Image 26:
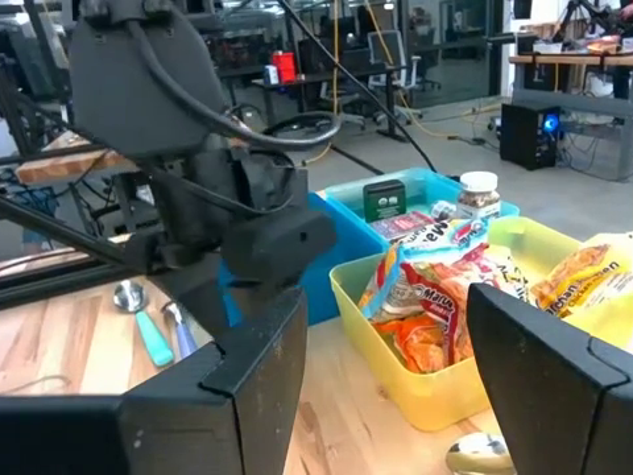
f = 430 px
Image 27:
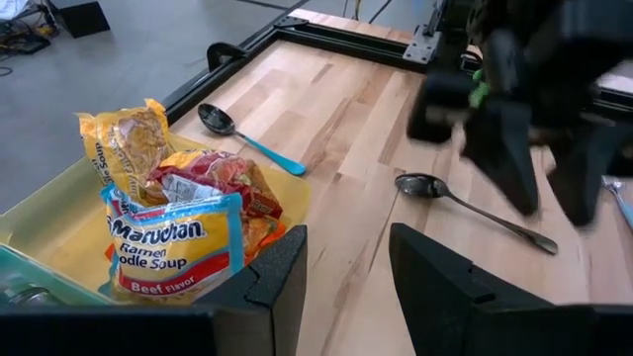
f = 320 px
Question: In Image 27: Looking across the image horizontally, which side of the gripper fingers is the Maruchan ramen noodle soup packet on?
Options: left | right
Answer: left

